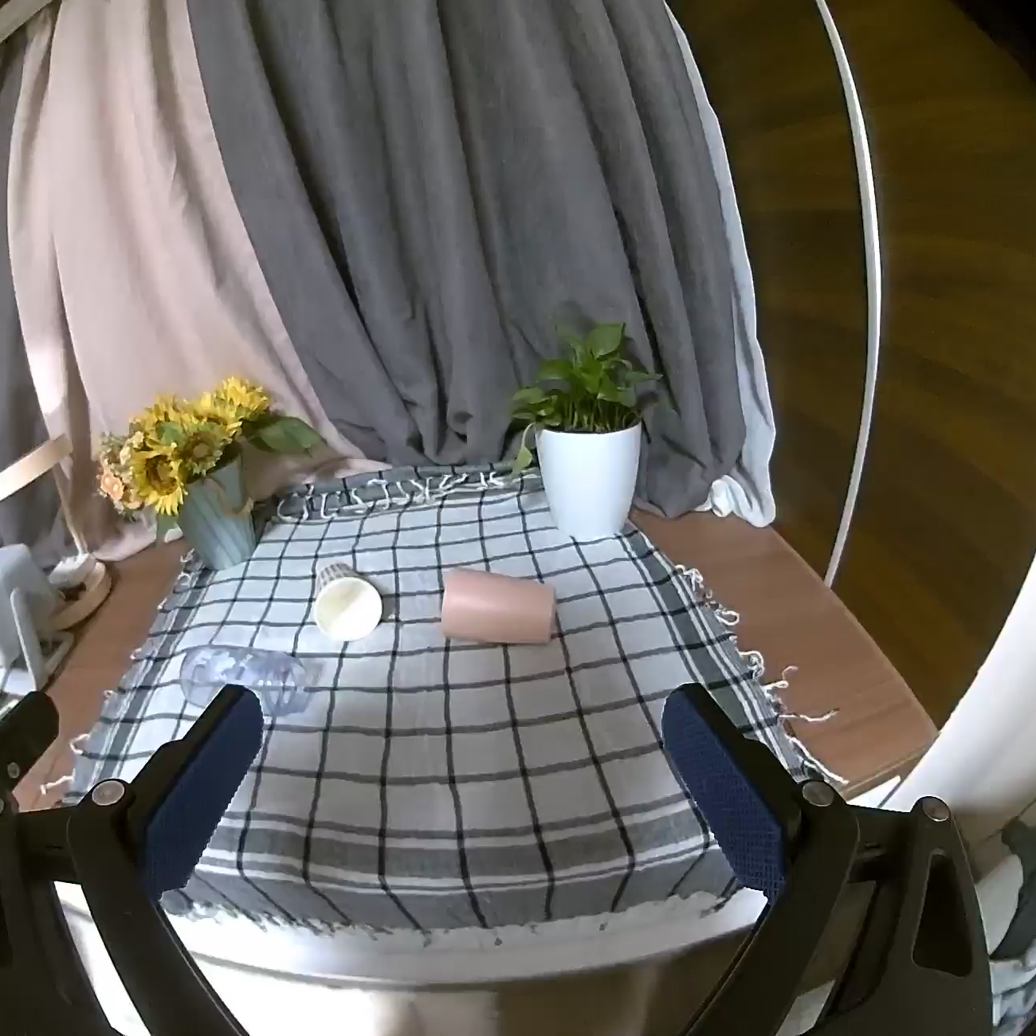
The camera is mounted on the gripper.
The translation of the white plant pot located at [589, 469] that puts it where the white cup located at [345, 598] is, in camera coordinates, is 28.2 cm to the left, 15.1 cm down and 5.9 cm back.
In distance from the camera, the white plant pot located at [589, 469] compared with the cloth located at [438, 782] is farther.
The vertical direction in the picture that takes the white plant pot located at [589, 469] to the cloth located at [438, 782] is down.
